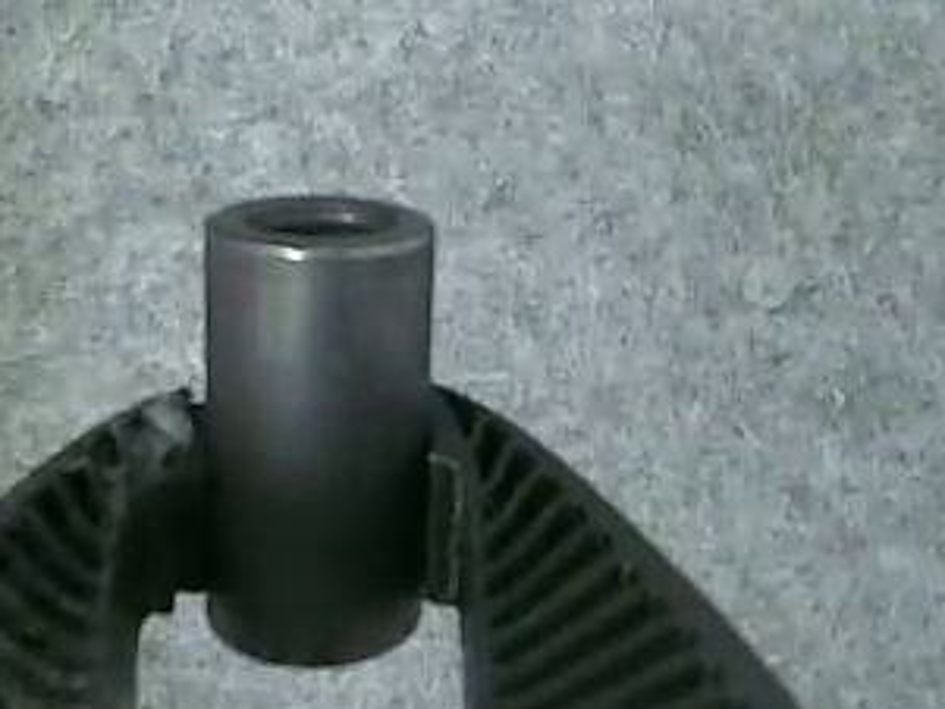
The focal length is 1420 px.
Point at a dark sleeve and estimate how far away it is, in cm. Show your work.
Position in the image: (318, 349)
Endpoints: (312, 666), (321, 196)
Apparent span = sqrt((321 - 312)^2 + (666 - 196)^2) = 470 px
Actual span ≈ 4.2 cm
Depth = focal length * actual span / apparent span = 1420 * 4.2 / 470 = 12.7 cm
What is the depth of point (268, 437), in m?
0.123
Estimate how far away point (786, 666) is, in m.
0.284
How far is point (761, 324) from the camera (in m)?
0.300
